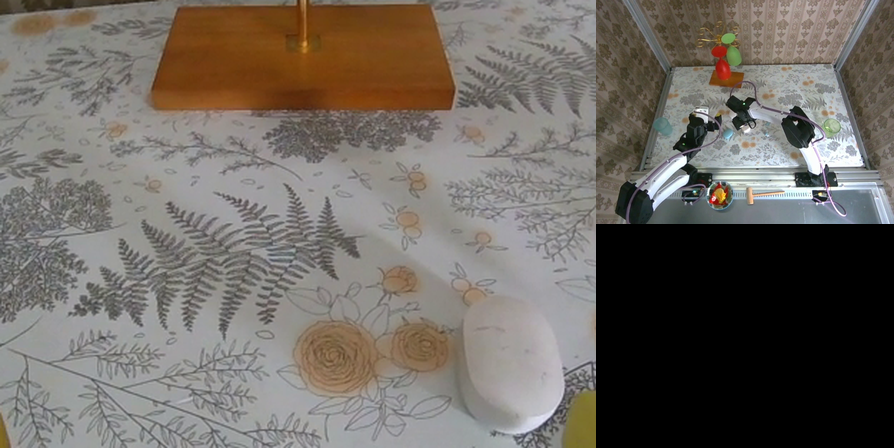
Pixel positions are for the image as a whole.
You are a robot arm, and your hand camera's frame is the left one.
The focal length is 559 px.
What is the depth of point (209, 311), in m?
0.288
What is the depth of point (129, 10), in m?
0.507
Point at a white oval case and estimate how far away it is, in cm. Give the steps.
Pixel: (512, 361)
Edges: (510, 296), (510, 434)
Size in pixels = 434 - 296 = 138 px
Physical size: about 6.0 cm
Depth = focal length * physical size / size in pixels = 559 * 6.0 / 138 = 24.3 cm
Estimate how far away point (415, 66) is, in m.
0.403
